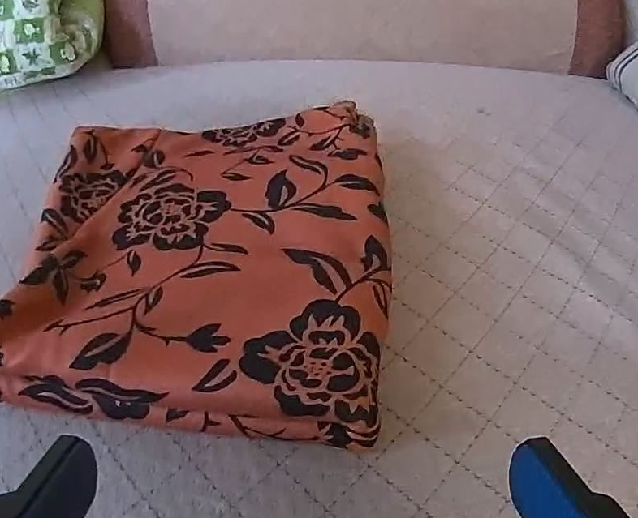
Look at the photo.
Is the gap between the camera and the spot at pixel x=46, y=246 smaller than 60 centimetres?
Yep.
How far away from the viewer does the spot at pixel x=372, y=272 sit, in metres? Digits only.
0.270
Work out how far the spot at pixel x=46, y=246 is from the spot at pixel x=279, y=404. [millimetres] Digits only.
184
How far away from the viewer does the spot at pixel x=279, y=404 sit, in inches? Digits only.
8.7
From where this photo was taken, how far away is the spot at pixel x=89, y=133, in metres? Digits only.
0.361
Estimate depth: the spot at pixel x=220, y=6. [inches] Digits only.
23.5
